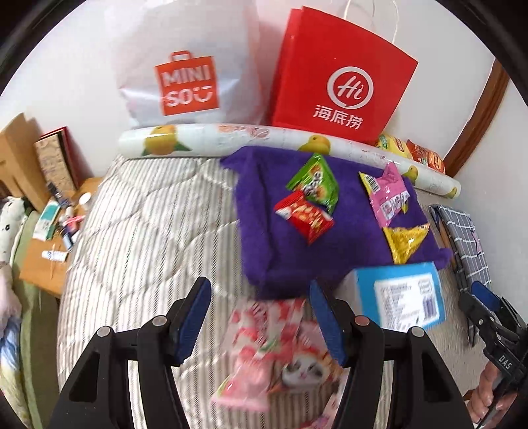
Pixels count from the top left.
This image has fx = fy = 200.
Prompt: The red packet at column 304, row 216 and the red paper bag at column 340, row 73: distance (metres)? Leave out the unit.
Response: 0.241

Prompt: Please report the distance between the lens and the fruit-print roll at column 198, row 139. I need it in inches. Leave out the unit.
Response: 10.7

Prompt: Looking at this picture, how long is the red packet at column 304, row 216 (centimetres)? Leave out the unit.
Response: 6.8

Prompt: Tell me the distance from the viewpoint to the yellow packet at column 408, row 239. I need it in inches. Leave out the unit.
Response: 9.7

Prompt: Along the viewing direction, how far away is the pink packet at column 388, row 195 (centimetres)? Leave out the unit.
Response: 28.2

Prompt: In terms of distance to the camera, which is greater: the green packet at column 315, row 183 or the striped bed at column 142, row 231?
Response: green packet

